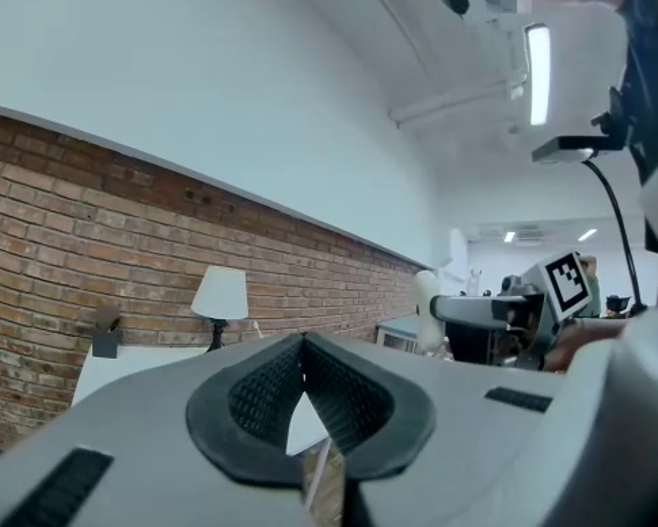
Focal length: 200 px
**Question:** distance from camera to the point at column 326, row 84 in millimetres?
**Answer:** 1050

**Question:** distance from camera to the point at column 236, row 375 in millimetres?
**Answer:** 68

**Question:** distance from camera to the point at column 449, row 200 in millimetres?
**Answer:** 3239

**Question:** distance from camera to the point at column 434, row 159 in millimetres?
**Answer:** 3122

**Question:** distance from camera to the point at column 349, row 256 in millimetres?
**Answer:** 1542

